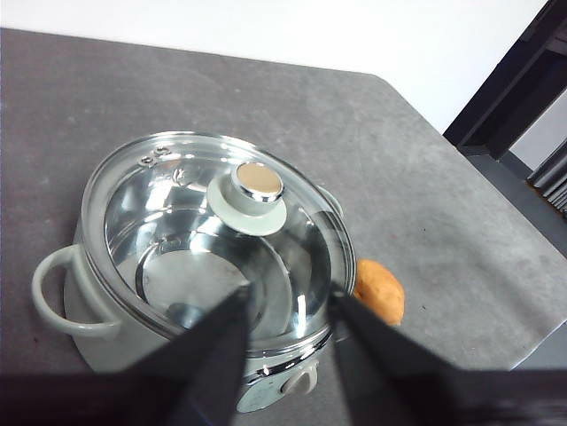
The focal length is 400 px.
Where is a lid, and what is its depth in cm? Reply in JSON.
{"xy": [191, 216], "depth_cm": 43.1}
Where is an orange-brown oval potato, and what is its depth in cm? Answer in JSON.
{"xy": [373, 280], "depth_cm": 47.7}
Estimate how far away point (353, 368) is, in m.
0.12
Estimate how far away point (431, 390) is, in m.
0.08
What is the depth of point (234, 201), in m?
0.33
